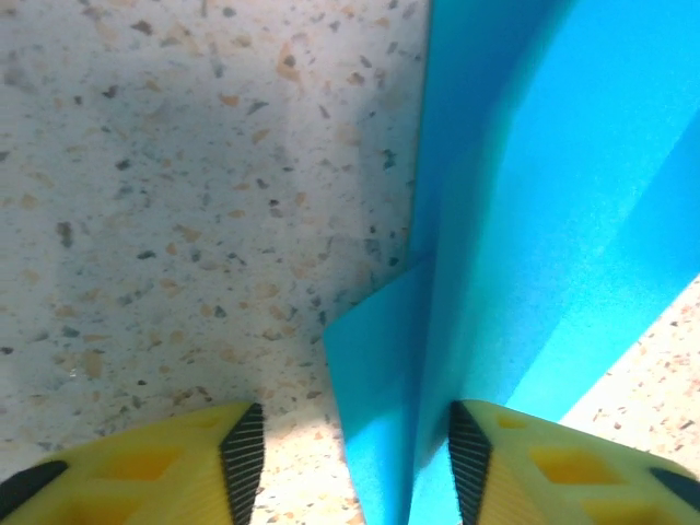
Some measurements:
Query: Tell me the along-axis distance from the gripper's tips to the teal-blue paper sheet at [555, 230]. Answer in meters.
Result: Roughly 0.026 meters ahead of the tips.
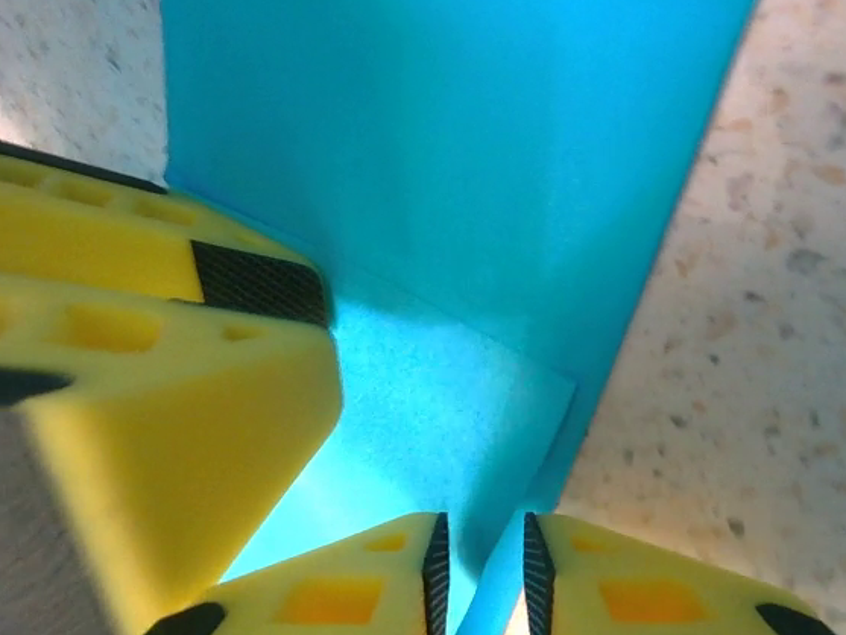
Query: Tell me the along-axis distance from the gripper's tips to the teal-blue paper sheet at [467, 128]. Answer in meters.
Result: Roughly 0.019 meters ahead of the tips.
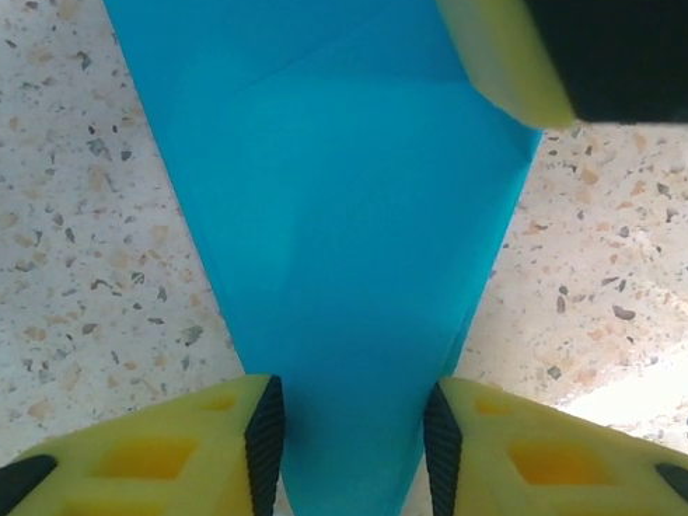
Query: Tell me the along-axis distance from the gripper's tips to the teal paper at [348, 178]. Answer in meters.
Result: Roughly 0.029 meters ahead of the tips.
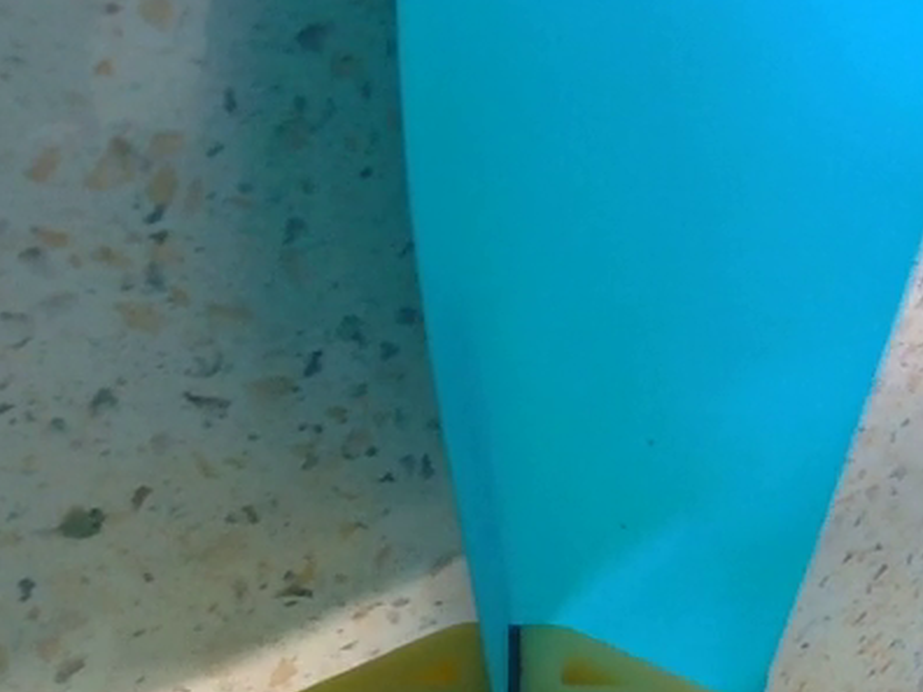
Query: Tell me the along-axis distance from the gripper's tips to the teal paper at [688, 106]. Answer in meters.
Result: Roughly 0.033 meters ahead of the tips.
